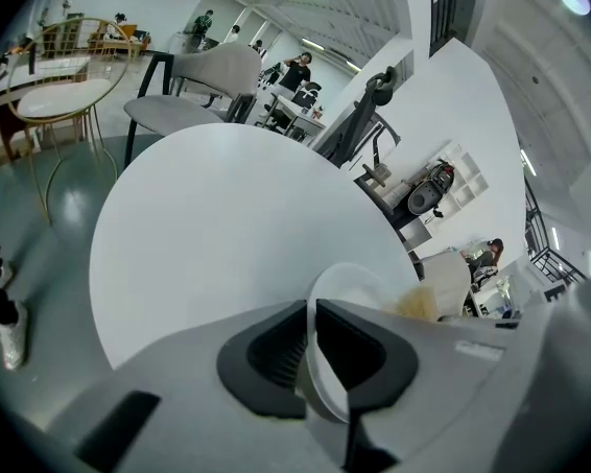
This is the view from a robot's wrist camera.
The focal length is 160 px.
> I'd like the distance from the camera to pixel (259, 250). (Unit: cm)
I'd estimate 14.7 centimeters.
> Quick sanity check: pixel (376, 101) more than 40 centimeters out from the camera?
Yes
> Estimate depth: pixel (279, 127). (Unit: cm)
Somewhere near 202.9 centimeters.
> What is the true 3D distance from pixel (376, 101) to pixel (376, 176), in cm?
That's roughly 52.2 centimeters.
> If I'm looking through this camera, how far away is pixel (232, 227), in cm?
14.3 centimeters.
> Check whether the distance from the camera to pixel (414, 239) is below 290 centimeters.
Yes
